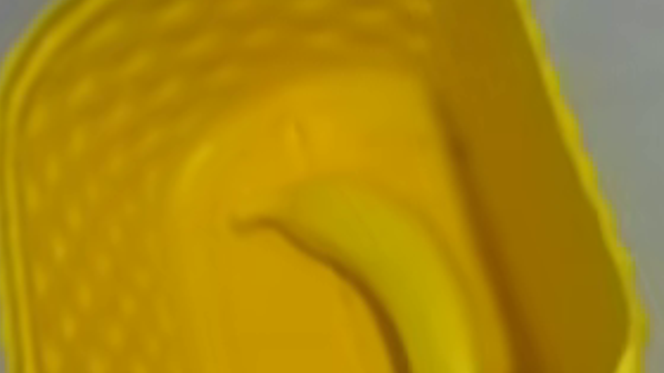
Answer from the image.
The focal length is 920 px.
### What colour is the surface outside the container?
The surface outside the container is grey.

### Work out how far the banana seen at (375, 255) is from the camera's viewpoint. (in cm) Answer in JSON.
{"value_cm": 36.6}

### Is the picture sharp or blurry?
Blurry and low in detail

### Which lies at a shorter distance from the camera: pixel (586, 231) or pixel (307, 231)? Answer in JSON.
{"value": "pixel (586, 231)"}

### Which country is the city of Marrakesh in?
Marrakesh is in Morocco.

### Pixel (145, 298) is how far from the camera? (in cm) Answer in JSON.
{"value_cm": 36.3}

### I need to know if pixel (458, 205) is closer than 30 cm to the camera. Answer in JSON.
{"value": false}

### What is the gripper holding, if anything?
Nothing visible; no gripper in view

